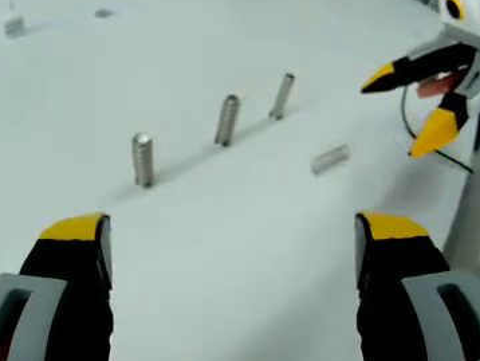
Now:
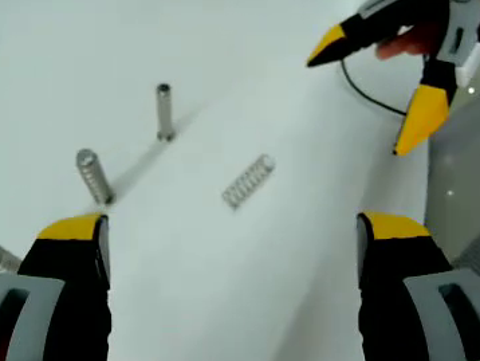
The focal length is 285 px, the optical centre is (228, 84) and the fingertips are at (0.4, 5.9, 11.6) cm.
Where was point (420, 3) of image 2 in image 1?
[456, 54]
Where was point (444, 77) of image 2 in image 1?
[457, 105]
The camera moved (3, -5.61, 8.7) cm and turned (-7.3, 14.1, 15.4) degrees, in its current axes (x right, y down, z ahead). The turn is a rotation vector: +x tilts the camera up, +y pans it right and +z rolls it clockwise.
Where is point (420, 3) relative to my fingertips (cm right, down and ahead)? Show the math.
Match in image 1: (456, 54)
Lens distortion: too large to triangulate
Depth ≈ 19.7 cm
Right of the camera ≈ 16.4 cm
Down from the camera ≈ -6.9 cm
From the fingertips = (right, down, depth) − fingertips = (16.4, -6.9, 19.7) − (0.4, 5.9, 11.6) = (16.0, -12.8, 8.1) cm
Between the fingers? no
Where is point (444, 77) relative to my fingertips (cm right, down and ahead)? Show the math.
Match in image 1: (457, 105)
Lens distortion: too large to triangulate
Depth ≈ 14.0 cm
Right of the camera ≈ 13.4 cm
Down from the camera ≈ -0.4 cm
From the fingertips = (right, down, depth) − fingertips = (13.4, -0.4, 14.0) − (0.4, 5.9, 11.6) = (13.0, -6.3, 2.4) cm
Between the fingers? no
